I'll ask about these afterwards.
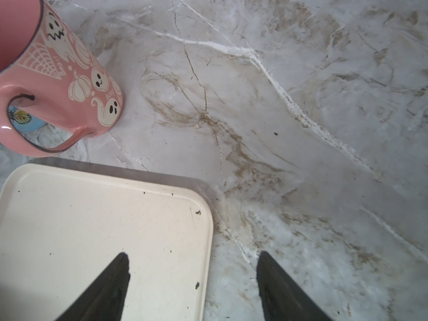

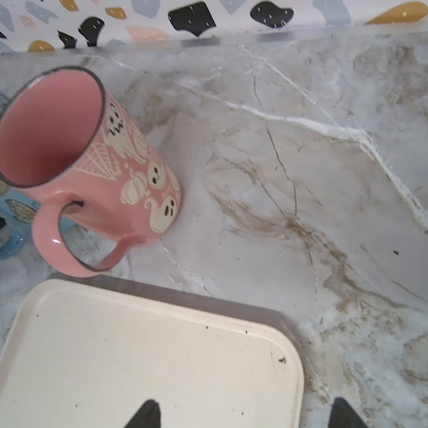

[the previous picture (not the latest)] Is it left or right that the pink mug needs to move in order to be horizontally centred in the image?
right

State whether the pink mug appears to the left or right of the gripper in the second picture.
left

